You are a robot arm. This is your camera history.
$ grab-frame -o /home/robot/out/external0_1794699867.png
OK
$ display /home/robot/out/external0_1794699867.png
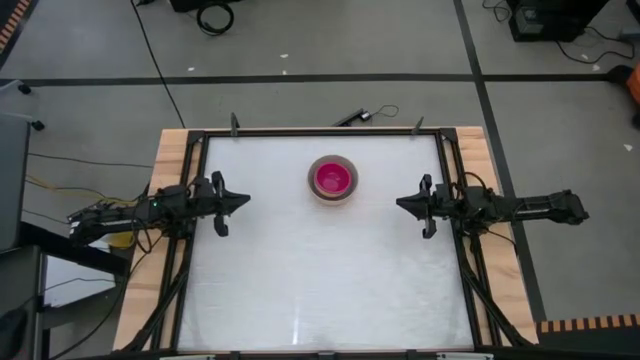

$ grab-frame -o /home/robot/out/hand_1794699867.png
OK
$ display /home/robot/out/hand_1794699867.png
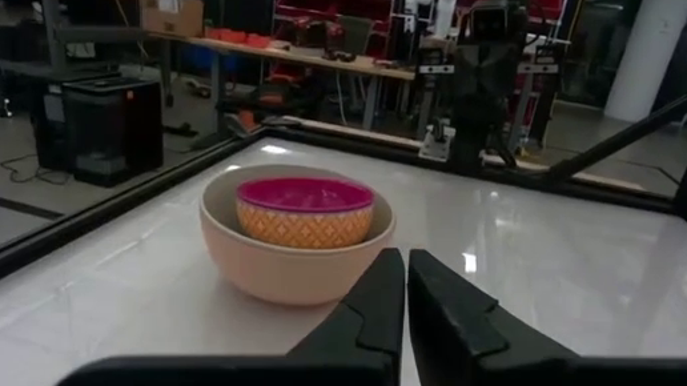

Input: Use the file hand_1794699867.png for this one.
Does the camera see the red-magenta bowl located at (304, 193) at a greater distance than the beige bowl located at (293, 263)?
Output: Yes.
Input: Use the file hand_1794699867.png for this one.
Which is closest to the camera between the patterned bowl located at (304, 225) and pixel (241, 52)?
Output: The patterned bowl located at (304, 225).
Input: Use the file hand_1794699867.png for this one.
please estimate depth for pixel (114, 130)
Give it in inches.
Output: 94.5 inches.
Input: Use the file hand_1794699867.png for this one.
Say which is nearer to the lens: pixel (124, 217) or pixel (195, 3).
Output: Pixel (124, 217).
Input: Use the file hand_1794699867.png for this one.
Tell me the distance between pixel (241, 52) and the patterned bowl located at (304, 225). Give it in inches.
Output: 104.0 inches.
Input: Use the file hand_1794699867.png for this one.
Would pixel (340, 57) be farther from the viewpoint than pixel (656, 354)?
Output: Yes.
